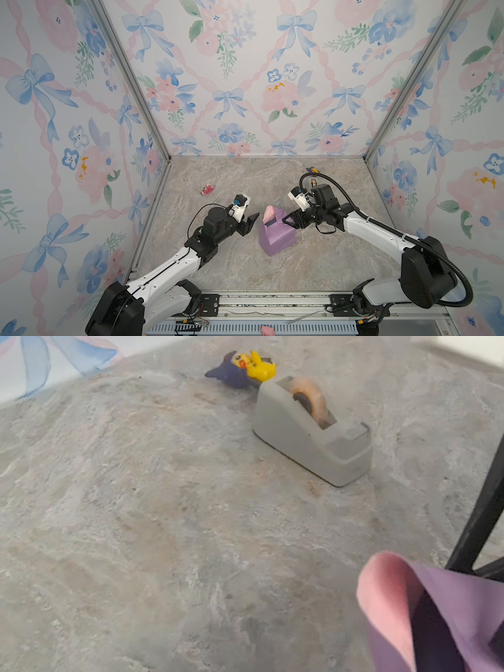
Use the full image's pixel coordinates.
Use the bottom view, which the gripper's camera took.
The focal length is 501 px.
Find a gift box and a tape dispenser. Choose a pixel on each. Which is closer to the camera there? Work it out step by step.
Gift box: at (438, 667), depth ≈ 18.1 cm
Tape dispenser: at (312, 436), depth ≈ 45.6 cm
Compare the depths: 18.1 < 45.6
Answer: gift box
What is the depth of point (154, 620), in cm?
34.8
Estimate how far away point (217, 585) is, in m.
0.373
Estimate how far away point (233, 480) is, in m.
0.458
